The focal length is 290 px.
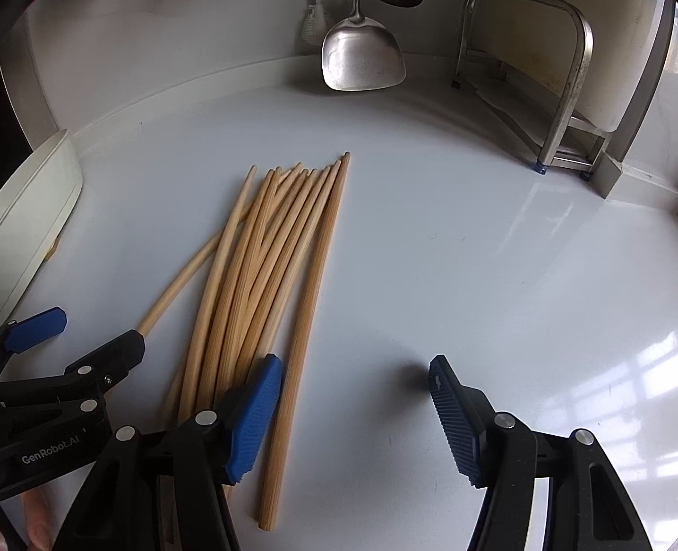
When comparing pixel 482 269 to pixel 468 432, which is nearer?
pixel 468 432

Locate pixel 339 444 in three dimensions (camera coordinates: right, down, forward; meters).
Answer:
(-0.001, 0.068, 0.103)

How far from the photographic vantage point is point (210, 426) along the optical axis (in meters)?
0.071

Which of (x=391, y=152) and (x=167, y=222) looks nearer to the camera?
(x=167, y=222)

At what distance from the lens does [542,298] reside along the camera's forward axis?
0.135 metres

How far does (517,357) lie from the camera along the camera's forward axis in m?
0.118

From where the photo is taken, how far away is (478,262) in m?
0.150

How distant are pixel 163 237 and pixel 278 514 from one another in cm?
18.0

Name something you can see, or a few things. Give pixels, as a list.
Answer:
- metal rack (561, 90)

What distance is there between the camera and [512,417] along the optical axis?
0.068m

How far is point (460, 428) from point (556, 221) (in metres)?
0.179

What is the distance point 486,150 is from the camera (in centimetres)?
21.9

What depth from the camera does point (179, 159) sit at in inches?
9.25

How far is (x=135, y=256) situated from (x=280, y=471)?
16.8 cm

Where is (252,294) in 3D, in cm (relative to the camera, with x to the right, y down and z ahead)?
(-4.3, 0.9, 13.8)

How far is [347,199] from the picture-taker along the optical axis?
18.2cm

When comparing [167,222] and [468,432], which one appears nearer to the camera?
[468,432]

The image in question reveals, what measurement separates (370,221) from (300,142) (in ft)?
0.372
